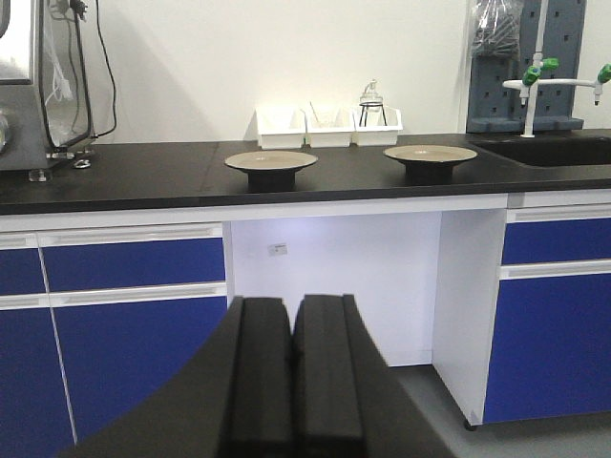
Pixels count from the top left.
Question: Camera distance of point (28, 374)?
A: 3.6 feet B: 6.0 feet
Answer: A

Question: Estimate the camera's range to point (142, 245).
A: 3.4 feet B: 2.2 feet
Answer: A

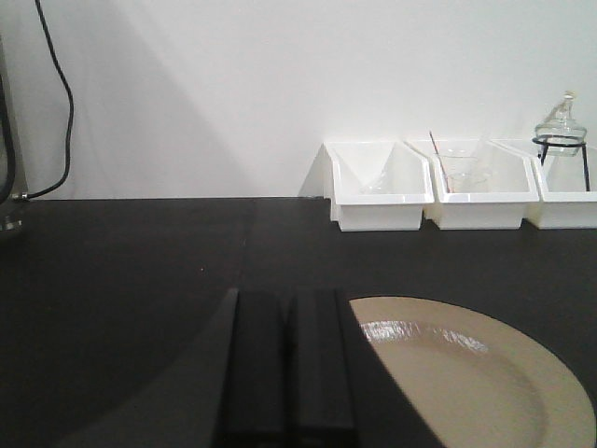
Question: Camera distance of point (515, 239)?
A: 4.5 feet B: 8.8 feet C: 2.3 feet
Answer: C

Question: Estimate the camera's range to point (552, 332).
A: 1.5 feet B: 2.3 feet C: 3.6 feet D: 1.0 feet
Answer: A

